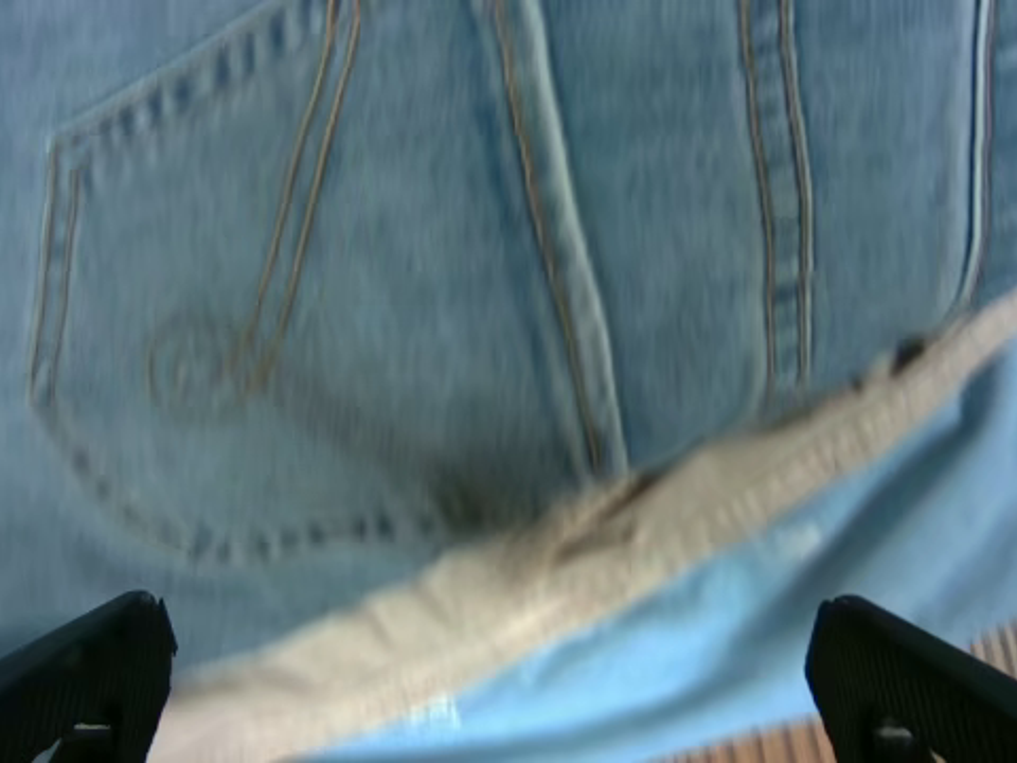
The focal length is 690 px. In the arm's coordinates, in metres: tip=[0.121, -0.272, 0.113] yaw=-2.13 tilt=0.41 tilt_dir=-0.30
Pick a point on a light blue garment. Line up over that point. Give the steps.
Light blue garment: pixel (973, 528)
Spot straight below the gripper: (523, 515)
Gap right in the picture ≈ 0.124 m
Gap up in the picture ≈ -0.010 m
Picture right, in the arm's axes = (cos(yaw), sin(yaw)) = (cos(-2.13), sin(-2.13)) = (-0.531, -0.848)
Picture up, in the arm's axes = (-sin(yaw), cos(yaw)) = (0.848, -0.531)
Move = gap right · picture right + gap up · picture up = 0.124 · (-0.531, -0.848) + (-0.010) · (0.848, -0.531) = (-0.074, -0.100) m
Target = tip + move = (0.121, -0.272) + (-0.074, -0.100) = (0.047, -0.372) m
Distance to move = √((-0.074)² + (-0.100)²) = 0.124 m
Lined up before the move (within 0.02 m)? 0.124 ≥ 0.02, so no
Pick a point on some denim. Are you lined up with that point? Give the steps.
Denim: pixel (615, 213)
Spot straight below the gripper: (523, 515)
Gap right in the picture ≈ 0.019 m
Gap up in the picture ≈ 0.064 m
Picture right, in the arm's axes = (cos(yaw), sin(yaw)) = (cos(-2.13), sin(-2.13)) = (-0.531, -0.848)
Picture up, in the arm's axes = (-sin(yaw), cos(yaw)) = (0.848, -0.531)
Move = gap right · picture right + gap up · picture up = 0.019 · (-0.531, -0.848) + 0.064 · (0.848, -0.531) = (0.044, -0.050) m
Target = tip + move = (0.121, -0.272) + (0.044, -0.050) = (0.165, -0.322) m
Distance to move = √(0.044² + (-0.050)²) = 0.067 m
Lined up (within 0.02 m)? 0.067 ≥ 0.02, so no
